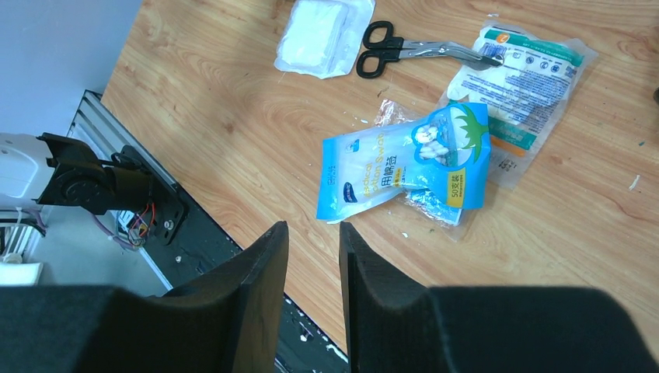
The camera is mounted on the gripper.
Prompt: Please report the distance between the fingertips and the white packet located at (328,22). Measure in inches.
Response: 11.9 in.

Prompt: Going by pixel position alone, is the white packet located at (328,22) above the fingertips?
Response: Yes.

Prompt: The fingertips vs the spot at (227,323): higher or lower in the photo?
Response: Higher.

